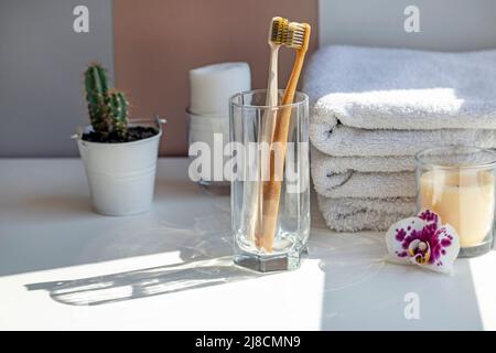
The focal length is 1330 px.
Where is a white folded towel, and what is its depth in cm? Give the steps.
Pixel: (364, 184)
Edges: (313, 182), (414, 186)
Apparent size = √((414 - 313)² + (186 - 182)²) = 101 px
True size ≈ 8.8 cm
Depth = focal length · true size / apparent size = 1330 · 8.8 / 101 = 115.9 cm
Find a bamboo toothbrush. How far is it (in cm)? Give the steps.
Pixel: (267, 122)
Edges: (256, 244), (278, 17)
Apparent size = √((278 - 256)² + (244 - 17)²) = 228 px
True size ≈ 18.5 cm
Depth = focal length · true size / apparent size = 1330 · 18.5 / 228 = 107.9 cm
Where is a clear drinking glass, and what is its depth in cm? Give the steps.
Pixel: (269, 180)
Edges: (262, 89), (271, 270)
Apparent size = √((271 - 262)² + (270 - 89)²) = 181 px
True size ≈ 14.9 cm
Depth = focal length · true size / apparent size = 1330 · 14.9 / 181 = 109.5 cm
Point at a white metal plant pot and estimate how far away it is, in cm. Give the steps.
Pixel: (120, 173)
Edges: (90, 126), (129, 214)
Apparent size = √((129 - 90)² + (214 - 126)²) = 96 px
True size ≈ 8.8 cm
Depth = focal length · true size / apparent size = 1330 · 8.8 / 96 = 121.9 cm
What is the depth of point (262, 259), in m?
1.101
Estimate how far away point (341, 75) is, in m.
1.233
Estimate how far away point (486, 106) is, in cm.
112.1
